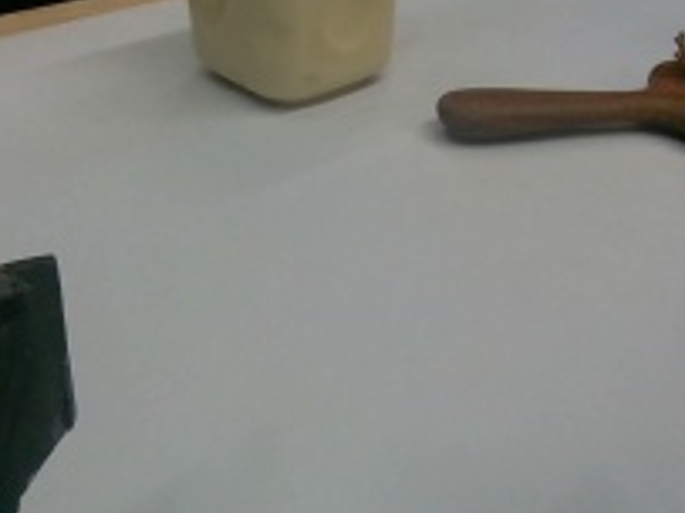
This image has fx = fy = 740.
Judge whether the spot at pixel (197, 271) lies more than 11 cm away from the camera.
Yes
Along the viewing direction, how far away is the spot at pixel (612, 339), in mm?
226 mm
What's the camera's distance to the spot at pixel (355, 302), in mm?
238 mm
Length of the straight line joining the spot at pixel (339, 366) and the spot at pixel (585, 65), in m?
0.273 m
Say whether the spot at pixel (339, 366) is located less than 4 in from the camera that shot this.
No
